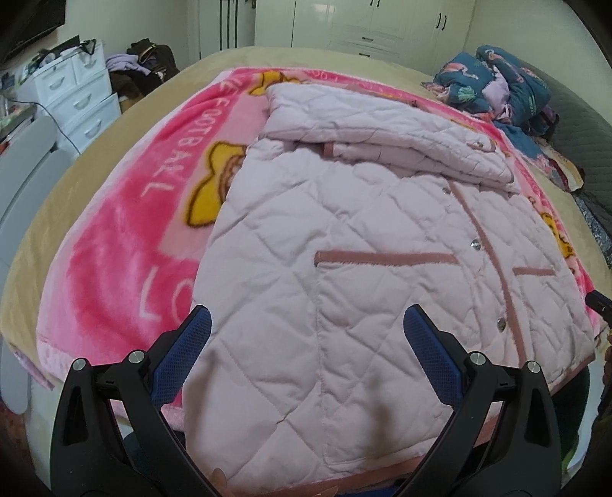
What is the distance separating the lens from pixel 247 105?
0.43m

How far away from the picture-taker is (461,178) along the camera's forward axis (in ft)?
1.01

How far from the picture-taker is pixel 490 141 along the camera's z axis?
0.34 metres

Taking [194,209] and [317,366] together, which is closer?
[317,366]

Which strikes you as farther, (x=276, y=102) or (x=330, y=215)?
(x=276, y=102)

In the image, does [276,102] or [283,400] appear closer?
[283,400]

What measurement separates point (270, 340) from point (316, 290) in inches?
1.97

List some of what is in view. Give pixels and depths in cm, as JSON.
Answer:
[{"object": "quilted pink jacket", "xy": [344, 249], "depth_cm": 19.4}]

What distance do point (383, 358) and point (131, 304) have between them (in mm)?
212

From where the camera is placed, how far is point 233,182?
0.779 ft

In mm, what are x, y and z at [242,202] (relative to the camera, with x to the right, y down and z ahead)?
(-60, -40, 218)

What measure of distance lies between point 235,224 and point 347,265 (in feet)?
0.34

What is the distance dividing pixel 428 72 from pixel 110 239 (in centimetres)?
319.7

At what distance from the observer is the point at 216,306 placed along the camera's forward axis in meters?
0.15

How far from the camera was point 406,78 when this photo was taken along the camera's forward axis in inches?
38.70

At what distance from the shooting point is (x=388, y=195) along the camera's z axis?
0.25 meters

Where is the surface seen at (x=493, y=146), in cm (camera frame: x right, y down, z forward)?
(37.8, -19.6, 33.0)

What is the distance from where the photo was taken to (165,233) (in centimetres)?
21.6
